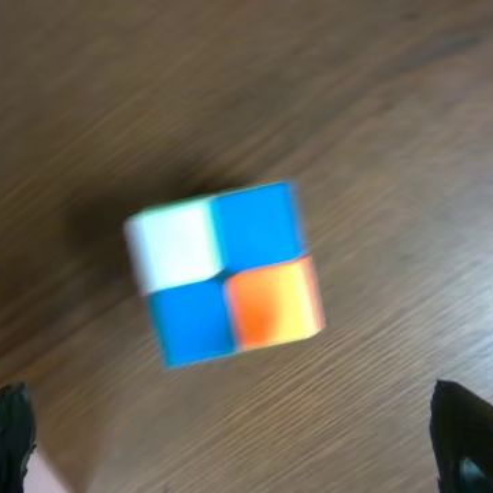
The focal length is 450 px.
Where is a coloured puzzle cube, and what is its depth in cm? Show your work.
Location: (222, 264)
Edges: (143, 291), (307, 255)
Size in pixels = sqrt((307 - 143)^2 + (291 - 255)^2) = 168 px
Physical size: about 5.3 cm
Depth = focal length * physical size / size in pixels = 450 * 5.3 / 168 = 14.2 cm
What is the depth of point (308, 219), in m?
0.186
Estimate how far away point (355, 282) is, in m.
0.186
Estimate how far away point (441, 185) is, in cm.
18.2
